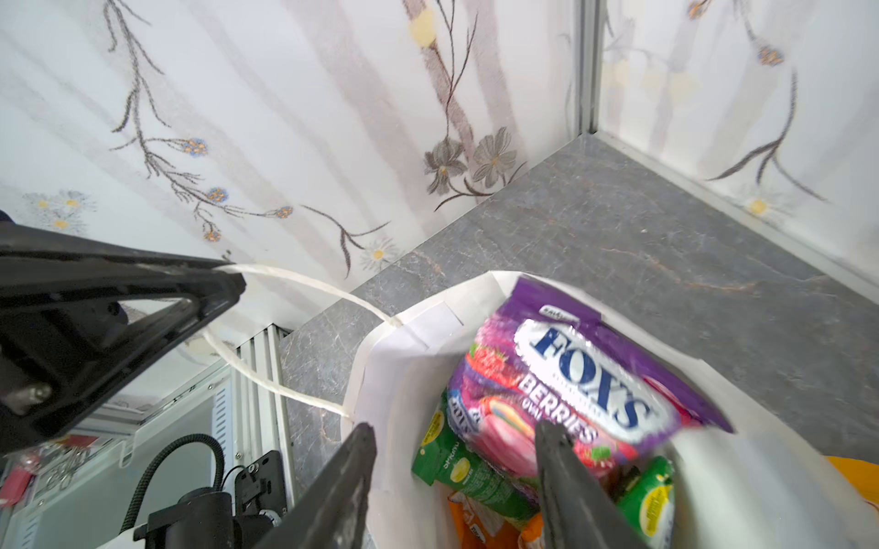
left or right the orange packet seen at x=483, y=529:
Right
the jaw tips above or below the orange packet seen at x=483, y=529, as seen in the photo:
Above
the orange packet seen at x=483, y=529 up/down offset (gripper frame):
22.2 cm down
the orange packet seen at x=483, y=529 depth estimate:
26.8 cm
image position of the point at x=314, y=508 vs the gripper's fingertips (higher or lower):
Lower
